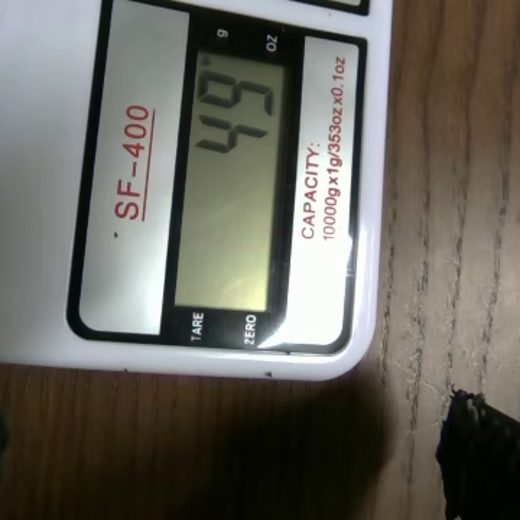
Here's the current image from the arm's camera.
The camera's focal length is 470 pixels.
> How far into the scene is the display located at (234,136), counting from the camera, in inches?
about 3.8 inches
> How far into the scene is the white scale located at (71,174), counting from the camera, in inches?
about 3.5 inches
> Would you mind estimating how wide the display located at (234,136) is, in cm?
about 1.9 centimetres
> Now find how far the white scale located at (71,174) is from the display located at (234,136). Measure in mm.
about 33 millimetres
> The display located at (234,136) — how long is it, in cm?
about 5.2 centimetres
